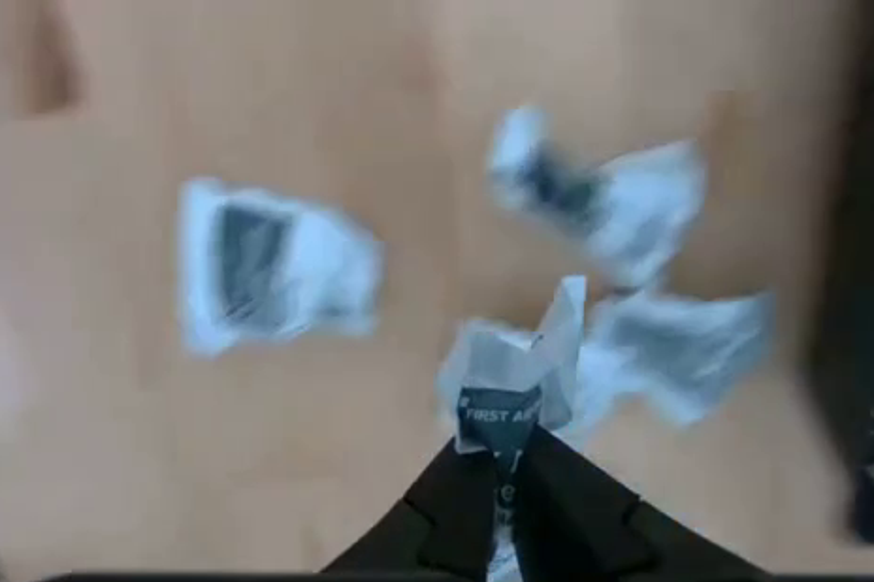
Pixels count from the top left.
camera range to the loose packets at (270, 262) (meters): 0.170
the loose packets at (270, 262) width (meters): 0.042
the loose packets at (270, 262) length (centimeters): 5.9
